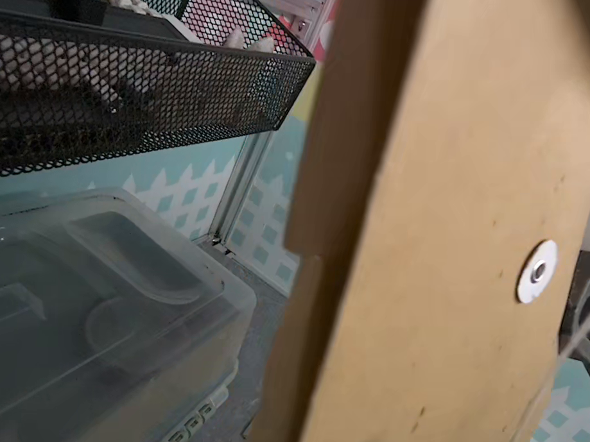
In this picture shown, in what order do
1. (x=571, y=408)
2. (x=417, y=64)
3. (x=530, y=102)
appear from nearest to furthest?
(x=417, y=64), (x=530, y=102), (x=571, y=408)

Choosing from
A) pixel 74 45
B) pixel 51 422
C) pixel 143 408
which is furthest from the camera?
pixel 143 408

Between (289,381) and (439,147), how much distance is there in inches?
1.79

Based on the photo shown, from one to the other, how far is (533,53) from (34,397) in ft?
1.011

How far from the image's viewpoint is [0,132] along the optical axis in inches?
9.02

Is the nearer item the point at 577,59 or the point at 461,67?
the point at 461,67

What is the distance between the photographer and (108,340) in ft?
1.077

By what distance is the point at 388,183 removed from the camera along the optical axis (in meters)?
0.065

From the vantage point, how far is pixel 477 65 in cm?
6.9

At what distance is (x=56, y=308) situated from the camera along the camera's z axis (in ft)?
1.086

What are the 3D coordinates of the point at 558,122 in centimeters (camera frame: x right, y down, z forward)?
(6.6, -2.3, 10.1)

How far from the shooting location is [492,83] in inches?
2.94

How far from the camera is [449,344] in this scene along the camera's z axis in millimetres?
102

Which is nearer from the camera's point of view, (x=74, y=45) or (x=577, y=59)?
(x=577, y=59)

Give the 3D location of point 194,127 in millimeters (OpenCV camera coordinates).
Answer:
(-73, -65, 358)

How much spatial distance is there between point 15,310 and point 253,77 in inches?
9.00

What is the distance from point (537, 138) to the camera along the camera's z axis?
95mm

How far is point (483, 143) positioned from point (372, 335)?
4.0 cm

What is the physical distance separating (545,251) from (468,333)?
0.041 m

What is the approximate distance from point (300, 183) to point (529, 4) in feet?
0.164

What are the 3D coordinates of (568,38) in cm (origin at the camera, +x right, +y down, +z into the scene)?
(5.9, -3.7, 8.8)

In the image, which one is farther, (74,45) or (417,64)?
(74,45)

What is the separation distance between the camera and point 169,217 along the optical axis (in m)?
0.776
